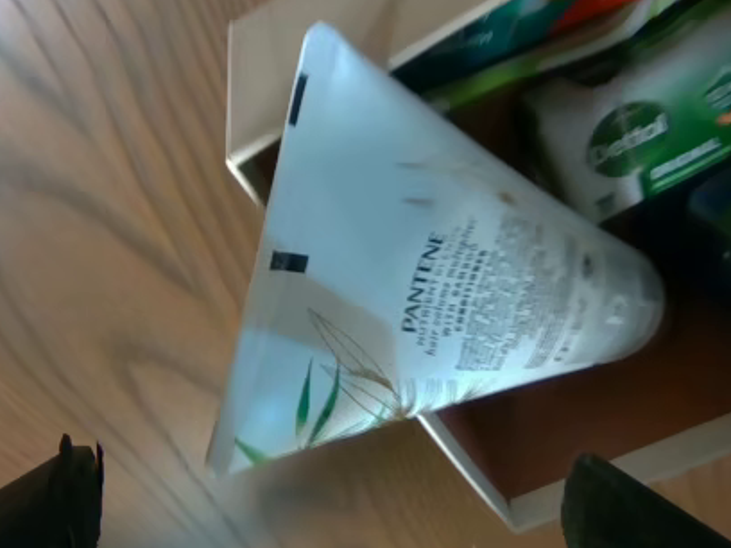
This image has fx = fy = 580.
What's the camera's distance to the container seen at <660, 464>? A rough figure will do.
22 centimeters

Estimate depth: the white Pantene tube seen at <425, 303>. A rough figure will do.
12 centimeters

